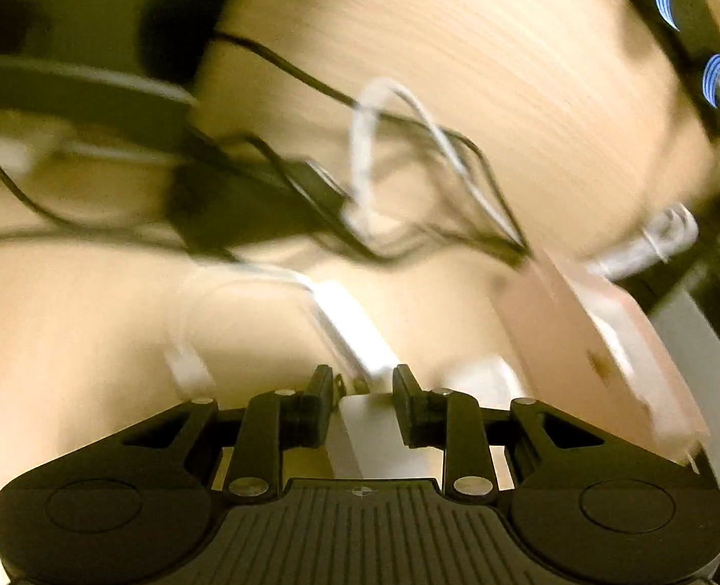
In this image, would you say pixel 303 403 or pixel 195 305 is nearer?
pixel 303 403

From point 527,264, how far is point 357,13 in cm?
23.1

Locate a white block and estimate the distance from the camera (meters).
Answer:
(370, 427), 0.126 meters

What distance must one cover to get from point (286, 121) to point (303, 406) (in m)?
0.211

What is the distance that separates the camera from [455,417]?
86mm

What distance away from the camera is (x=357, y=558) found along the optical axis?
0.046 meters

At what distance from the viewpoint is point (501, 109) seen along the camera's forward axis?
265 millimetres

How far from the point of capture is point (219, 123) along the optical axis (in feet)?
0.757

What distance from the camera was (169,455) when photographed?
66 millimetres

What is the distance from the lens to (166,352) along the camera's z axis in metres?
0.145

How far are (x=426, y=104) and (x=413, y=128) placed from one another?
0.84 inches

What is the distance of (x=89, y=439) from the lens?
4.06 inches

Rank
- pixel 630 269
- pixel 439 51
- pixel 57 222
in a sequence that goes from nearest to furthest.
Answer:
1. pixel 57 222
2. pixel 439 51
3. pixel 630 269

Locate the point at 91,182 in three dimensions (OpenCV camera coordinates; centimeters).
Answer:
(-16.2, -6.6, 18.1)

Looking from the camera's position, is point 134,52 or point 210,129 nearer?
point 134,52

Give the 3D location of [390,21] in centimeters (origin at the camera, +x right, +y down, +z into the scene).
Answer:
(2.1, -17.8, 20.4)

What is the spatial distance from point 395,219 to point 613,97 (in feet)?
0.818

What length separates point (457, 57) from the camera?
0.752ft
